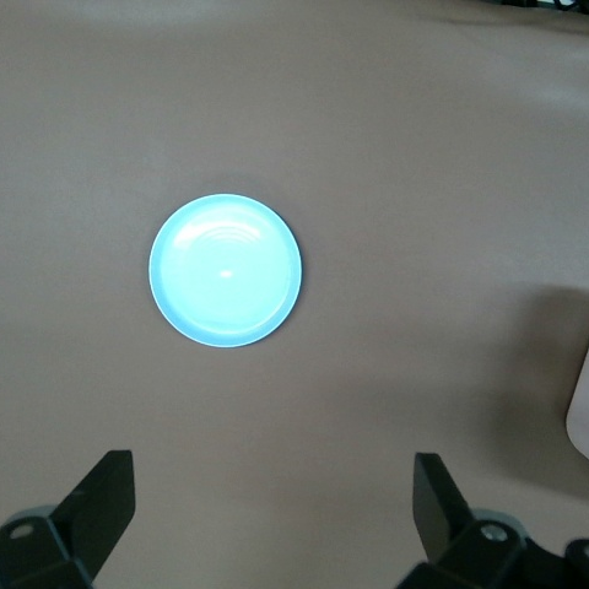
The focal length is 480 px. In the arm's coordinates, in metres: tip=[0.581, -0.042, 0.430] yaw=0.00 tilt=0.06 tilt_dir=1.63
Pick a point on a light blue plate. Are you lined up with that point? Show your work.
Light blue plate: pixel (223, 258)
Spot straight below the gripper: (297, 338)
Error right in the image ≈ -0.089 m
Error up in the image ≈ 0.103 m
Image right, in the arm's axes = (cos(yaw), sin(yaw)) = (cos(0.00), sin(0.00)) = (1.000, 0.000)
Image up, in the arm's axes = (-sin(yaw), cos(yaw)) = (0.000, 1.000)
Move = error right × image right + error up × image up = -0.089 × (1.000, 0.000) + 0.103 × (0.000, 1.000) = (-0.089, 0.103) m
Target = tip + move = (0.581, -0.042) + (-0.089, 0.103) = (0.492, 0.061) m
Distance to move = √((-0.089)² + 0.103²) = 0.136 m
Lined up (within 0.02 m)? 0.136 ≥ 0.02, so no
